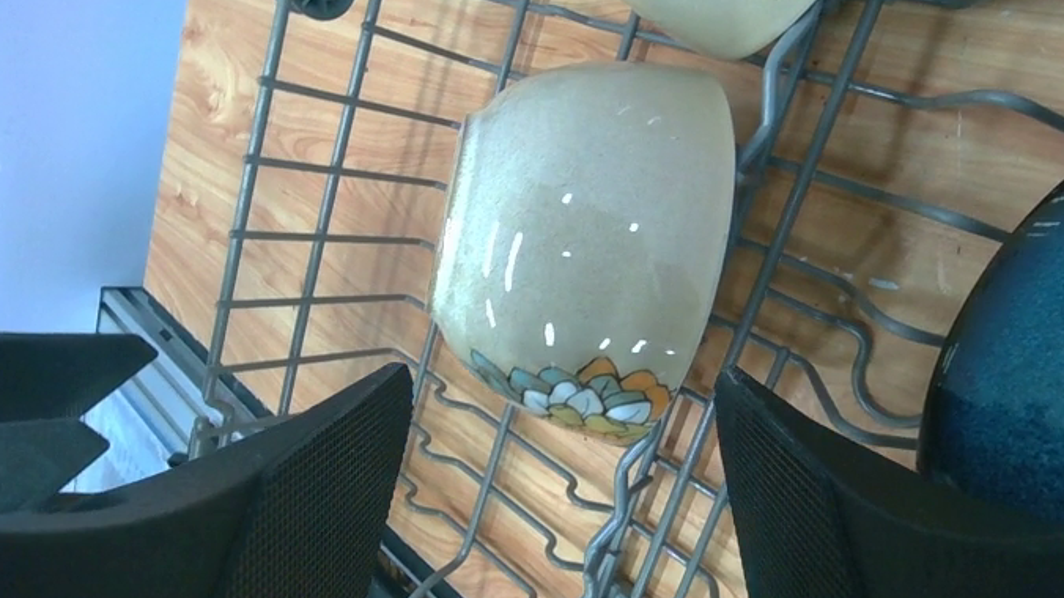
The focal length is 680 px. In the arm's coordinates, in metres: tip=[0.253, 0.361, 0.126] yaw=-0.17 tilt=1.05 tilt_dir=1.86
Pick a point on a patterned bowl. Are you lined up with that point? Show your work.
Patterned bowl: pixel (592, 184)
Going straight down, the gripper lands at: (603, 374)
Gap right in the image ≈ 0.002 m
Gap up in the image ≈ 0.044 m
Image right, in the arm's axes = (cos(yaw), sin(yaw)) = (cos(-0.17), sin(-0.17)) = (0.986, -0.169)
Image up, in the arm's axes = (-sin(yaw), cos(yaw)) = (0.169, 0.986)
Move = gap right × image right + gap up × image up = 0.002 × (0.986, -0.169) + 0.044 × (0.169, 0.986) = (0.009, 0.043) m
Goal = tip + move = (0.253, 0.361) + (0.009, 0.043) = (0.262, 0.404) m
Distance to move = √(0.009² + 0.043²) = 0.044 m
Lined up (within 0.02 m)? 0.044 ≥ 0.02, so no
